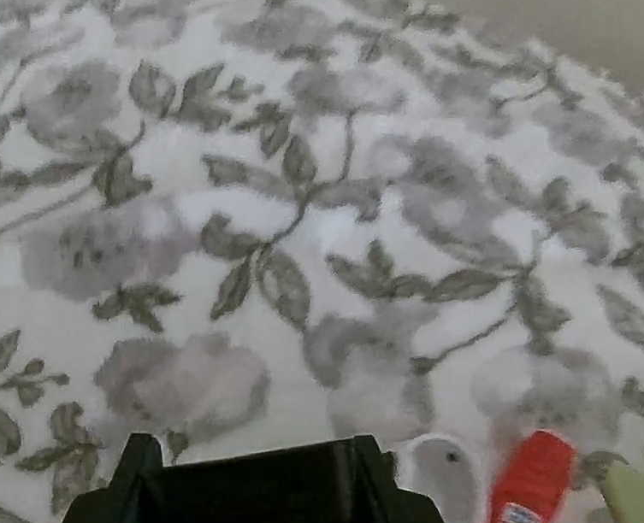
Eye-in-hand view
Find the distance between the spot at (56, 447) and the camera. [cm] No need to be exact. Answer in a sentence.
The spot at (56, 447) appears at a camera distance of 17 cm.

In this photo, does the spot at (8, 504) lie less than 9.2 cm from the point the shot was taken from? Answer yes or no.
No

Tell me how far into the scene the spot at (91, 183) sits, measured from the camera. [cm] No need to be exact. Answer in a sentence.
The spot at (91, 183) appears at a camera distance of 24 cm.

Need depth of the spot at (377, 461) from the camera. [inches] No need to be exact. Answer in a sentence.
From the viewpoint of this photo, the spot at (377, 461) is 4 in away.

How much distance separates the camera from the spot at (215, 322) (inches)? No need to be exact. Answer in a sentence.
Looking through the camera, the spot at (215, 322) is about 8 in away.

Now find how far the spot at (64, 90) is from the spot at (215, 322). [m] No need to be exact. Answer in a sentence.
The distance of the spot at (215, 322) from the spot at (64, 90) is about 0.18 m.

